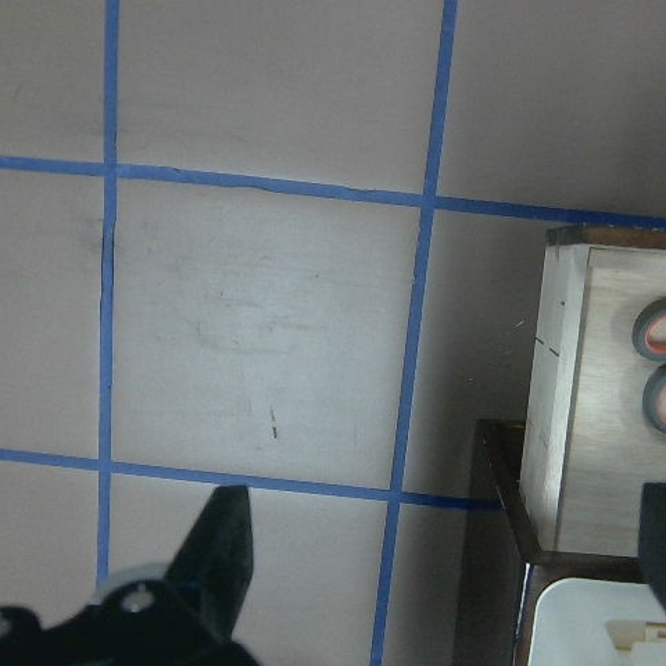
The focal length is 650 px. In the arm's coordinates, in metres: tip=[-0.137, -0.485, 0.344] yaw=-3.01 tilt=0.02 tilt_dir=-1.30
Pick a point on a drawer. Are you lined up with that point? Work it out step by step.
Drawer: at (595, 390)
Where the gripper would land: (425, 298)
Offset right in the picture: about 0.098 m
Offset up in the picture: about -0.039 m
Picture right, in the arm's axes = (cos(yaw), sin(yaw)) = (cos(-3.01), sin(-3.01)) = (-0.991, -0.131)
Picture up, in the arm's axes = (-sin(yaw), cos(yaw)) = (0.131, -0.991)
Move = offset right * picture right + offset up * picture up = 0.098 * (-0.991, -0.131) + (-0.039) * (0.131, -0.991) = (-0.102, 0.026) m
Goal = tip + move = (-0.137, -0.485) + (-0.102, 0.026) = (-0.239, -0.459) m
Distance to move = sqrt((-0.102)^2 + 0.026^2) = 0.105 m
Lined up (within 0.02 m)? 0.105 >= 0.02, so no
